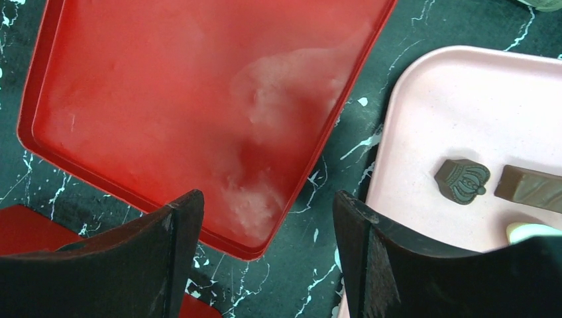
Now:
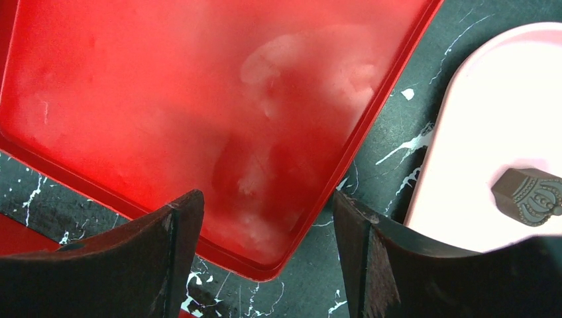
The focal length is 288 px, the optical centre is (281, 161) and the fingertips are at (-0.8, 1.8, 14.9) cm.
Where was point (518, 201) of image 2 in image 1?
[450, 184]
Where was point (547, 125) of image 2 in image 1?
[472, 124]
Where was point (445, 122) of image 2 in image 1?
[391, 123]
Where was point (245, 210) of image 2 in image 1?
[235, 201]
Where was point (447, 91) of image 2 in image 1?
[391, 98]
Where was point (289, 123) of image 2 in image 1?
[269, 127]
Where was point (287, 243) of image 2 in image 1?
[270, 228]
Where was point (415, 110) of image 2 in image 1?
[369, 114]
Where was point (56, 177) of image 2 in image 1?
[79, 175]
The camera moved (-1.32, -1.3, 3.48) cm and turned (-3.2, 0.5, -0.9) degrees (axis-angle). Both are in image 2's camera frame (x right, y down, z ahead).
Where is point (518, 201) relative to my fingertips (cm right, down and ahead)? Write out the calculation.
In image 1: (450, 184)
Lens distortion: small
With the camera's turn undone = (450, 184) rotated by (3.2, -0.5, 0.9) degrees = (446, 170)
Disparity in x = 446 - 518 = -72 px
Pixels from centre = 446 - 281 = 165 px
Depth = (focal length * move right - pixels from centre * move ahead) / disparity = (288 * (-1.32) - 165 * 3.48) / (-72) = (-380.16 - 574.2) / (-72) = -954.36 / (-72) = 13.3 cm
Right of the camera = (x - centre x) * depth / focal length = (518 - 281) * 13.3 / 288 = 10.9 cm
Down from the camera = (y - centre y) * depth / focal length = (201 - 161) * 13.3 / 288 = 1.8 cm
Offset = (right, down, depth) - fingertips = (10.9, 1.8, 13.3) - (-0.8, 1.8, 14.9) = (11.7, 0.0, -1.6) cm
Is that point where the fingertips would close? no
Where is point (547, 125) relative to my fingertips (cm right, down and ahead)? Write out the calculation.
In image 1: (472, 124)
Lens distortion: small
With the camera's turn undone = (472, 124) rotated by (3.2, -0.5, 0.9) degrees = (471, 111)
Disparity in x = 471 - 547 = -76 px
Pixels from centre = 471 - 281 = 190 px
Depth = (focal length * move right - pixels from centre * move ahead) / disparity = (288 * (-1.32) - 190 * 3.48) / (-76) = (-380.16 - 661.2) / (-76) = -1041.36 / (-76) = 13.7 cm
Right of the camera: about 12.8 cm
Down from the camera: about -1.8 cm
Offset = (right, down, depth) - fingertips = (12.8, -1.8, 13.7) - (-0.8, 1.8, 14.9) = (13.6, -3.6, -1.2) cm
Is that point where the fingertips would close? no
